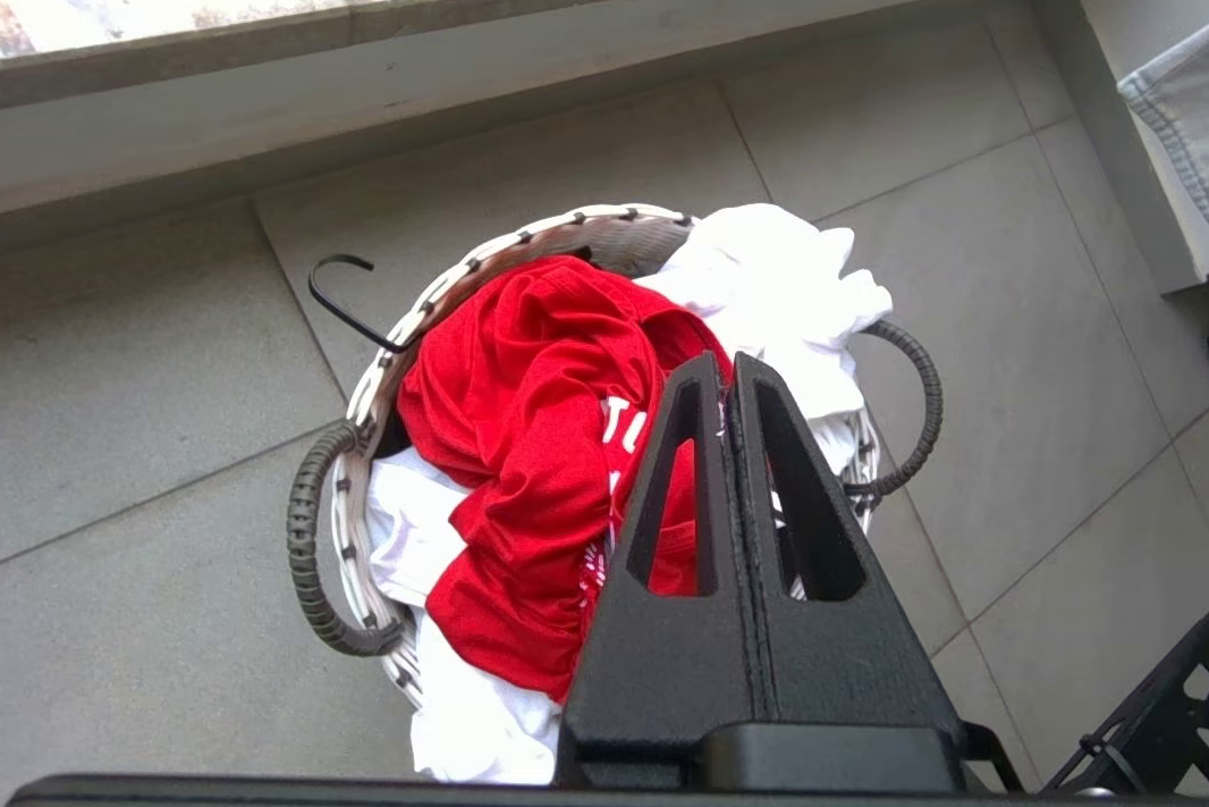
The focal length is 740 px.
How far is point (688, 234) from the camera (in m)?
0.517
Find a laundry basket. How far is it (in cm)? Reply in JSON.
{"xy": [624, 237], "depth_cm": 51.3}
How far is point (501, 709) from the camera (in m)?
0.415
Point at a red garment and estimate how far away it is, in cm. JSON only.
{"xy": [533, 385], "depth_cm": 39.8}
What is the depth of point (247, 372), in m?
0.700
